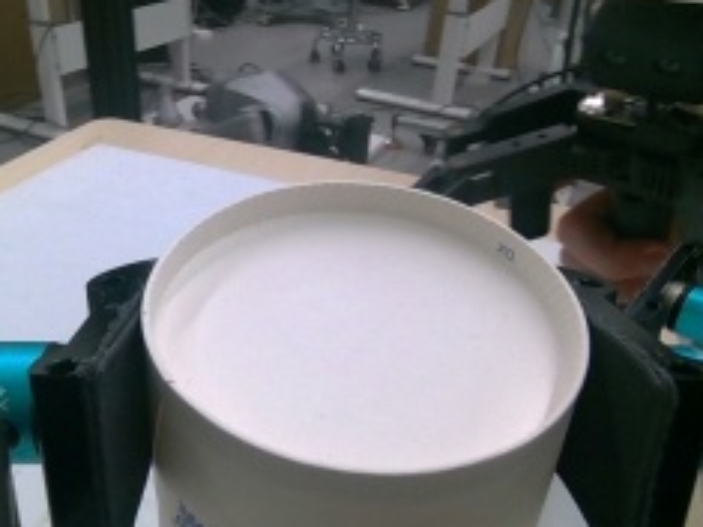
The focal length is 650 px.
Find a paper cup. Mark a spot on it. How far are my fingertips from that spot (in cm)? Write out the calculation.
Where the fingertips would meet: at (339, 345), depth ≈ 11.4 cm
Paper cup: at (366, 333), depth ≈ 8.9 cm
Forward = object depth − fingertip depth = 8.9 − 11.4 = -2.5 cm
Right of the fingertips ≈ 0.2 cm
Down from the fingertips ≈ -0.3 cm
Distance = √(forward² + right² + down²) = √((-2.5)² + 0.2² + (-0.3)²) = 2.5 cm
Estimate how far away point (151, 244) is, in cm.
47.8
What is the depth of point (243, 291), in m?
0.094
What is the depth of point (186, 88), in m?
2.687
